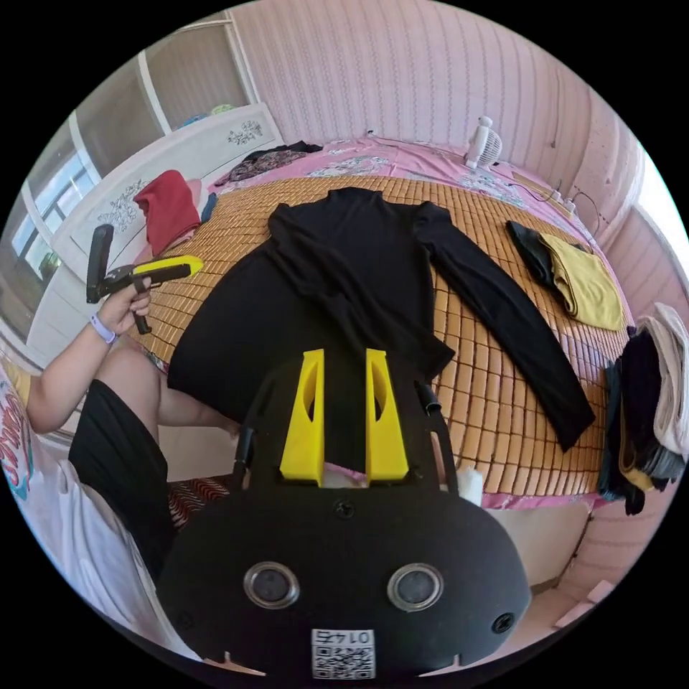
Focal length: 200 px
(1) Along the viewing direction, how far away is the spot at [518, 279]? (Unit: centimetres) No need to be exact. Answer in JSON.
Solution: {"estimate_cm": 35}
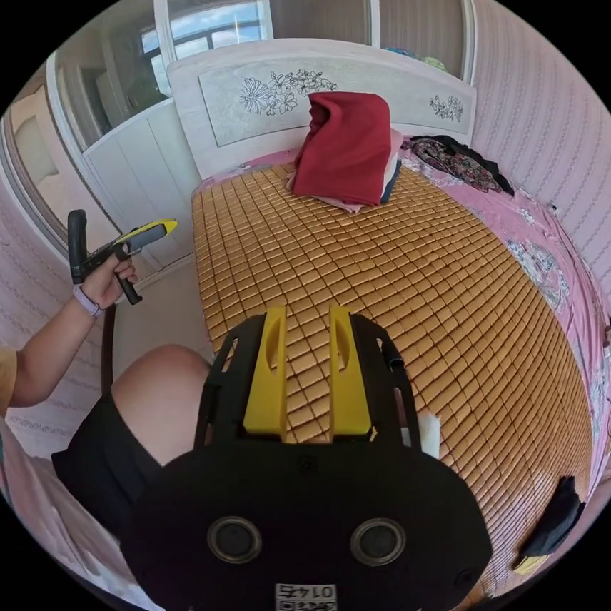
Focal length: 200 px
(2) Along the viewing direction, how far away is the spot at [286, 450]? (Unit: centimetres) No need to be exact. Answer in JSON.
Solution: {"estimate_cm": 5}
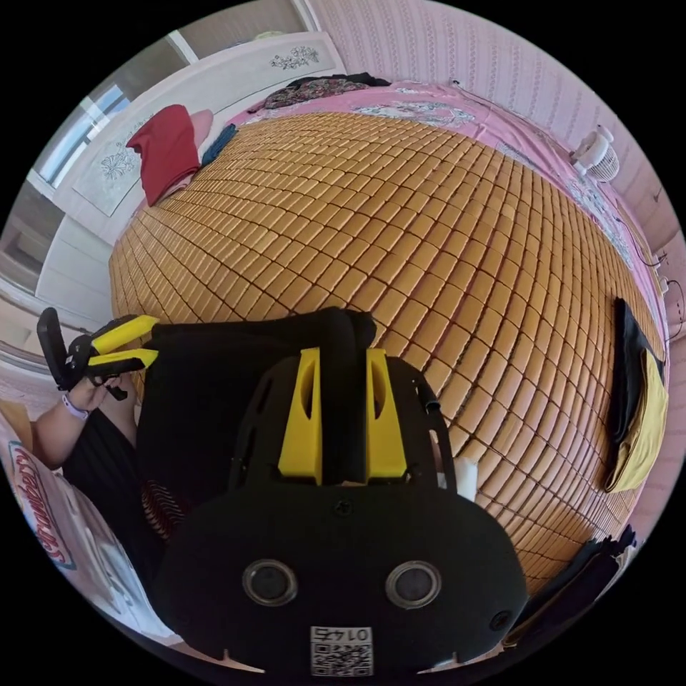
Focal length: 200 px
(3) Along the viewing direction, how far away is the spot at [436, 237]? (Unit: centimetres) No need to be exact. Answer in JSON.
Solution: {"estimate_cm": 23}
